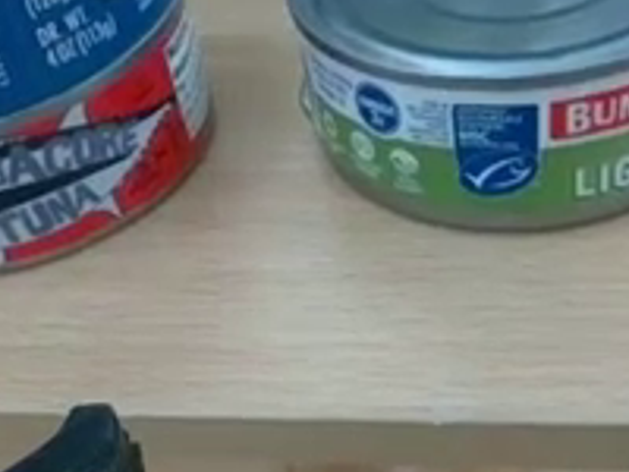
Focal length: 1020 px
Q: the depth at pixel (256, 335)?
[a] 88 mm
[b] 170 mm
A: b
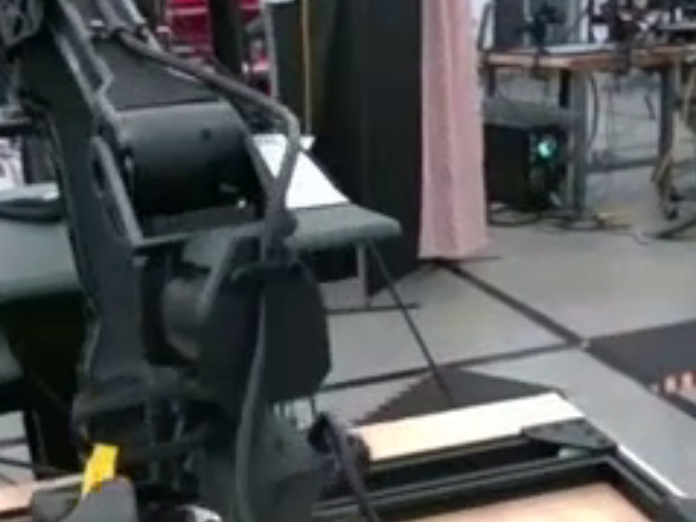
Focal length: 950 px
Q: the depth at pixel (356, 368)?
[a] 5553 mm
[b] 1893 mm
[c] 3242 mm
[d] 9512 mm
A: c
